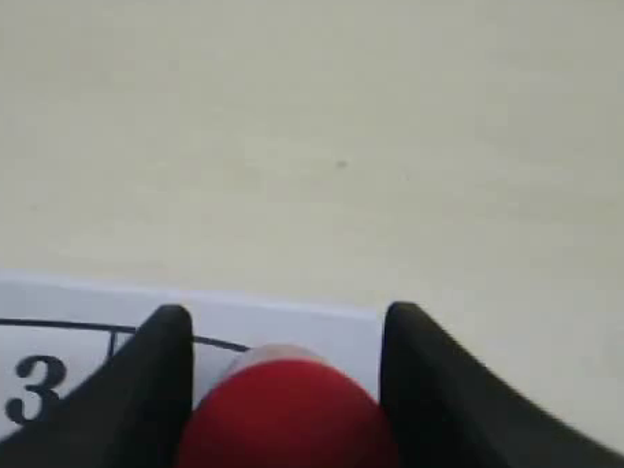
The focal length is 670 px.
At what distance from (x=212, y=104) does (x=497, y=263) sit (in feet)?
0.424

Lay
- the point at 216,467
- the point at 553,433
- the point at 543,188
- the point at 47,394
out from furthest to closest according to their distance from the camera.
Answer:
1. the point at 543,188
2. the point at 47,394
3. the point at 216,467
4. the point at 553,433

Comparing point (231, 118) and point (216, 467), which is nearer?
point (216, 467)

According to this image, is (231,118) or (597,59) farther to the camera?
(597,59)

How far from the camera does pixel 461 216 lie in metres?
0.271

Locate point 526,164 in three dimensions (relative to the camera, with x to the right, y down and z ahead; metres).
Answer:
(0.087, -0.028, 0.281)

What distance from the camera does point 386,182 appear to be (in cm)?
27.2

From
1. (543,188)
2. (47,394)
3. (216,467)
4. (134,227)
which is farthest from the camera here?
(543,188)

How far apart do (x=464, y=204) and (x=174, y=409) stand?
19.3 cm

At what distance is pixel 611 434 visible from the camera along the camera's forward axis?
0.251 metres

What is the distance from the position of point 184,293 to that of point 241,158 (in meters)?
0.059

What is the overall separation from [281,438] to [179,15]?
0.229 meters

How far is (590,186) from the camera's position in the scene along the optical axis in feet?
0.922

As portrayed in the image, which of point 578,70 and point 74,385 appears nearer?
point 74,385

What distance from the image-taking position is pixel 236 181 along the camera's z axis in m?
0.265

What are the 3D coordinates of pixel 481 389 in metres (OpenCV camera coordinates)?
(0.021, 0.020, 0.089)

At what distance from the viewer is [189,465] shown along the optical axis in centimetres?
10.1

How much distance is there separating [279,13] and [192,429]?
0.228 metres

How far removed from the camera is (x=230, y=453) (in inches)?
4.01

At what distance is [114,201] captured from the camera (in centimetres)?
25.7

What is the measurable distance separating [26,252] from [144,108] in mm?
73

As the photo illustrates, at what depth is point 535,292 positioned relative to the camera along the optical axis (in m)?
0.264

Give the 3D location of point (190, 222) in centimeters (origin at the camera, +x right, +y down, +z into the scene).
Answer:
(-4.7, -0.4, 25.8)
